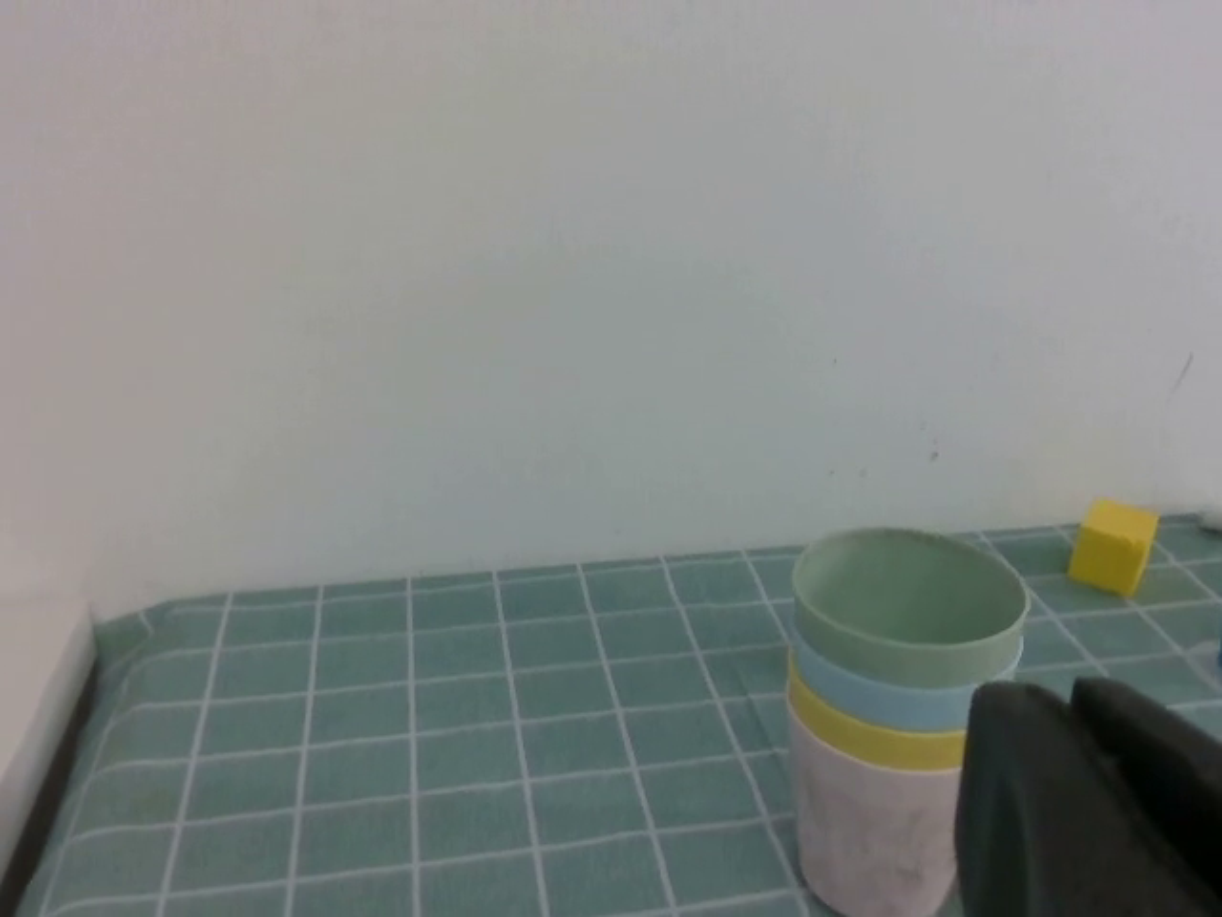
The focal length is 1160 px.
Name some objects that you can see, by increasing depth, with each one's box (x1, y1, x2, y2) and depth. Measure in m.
stacked plastic cup: [789, 529, 1029, 917], 0.433 m
yellow cube: [1067, 499, 1159, 596], 0.649 m

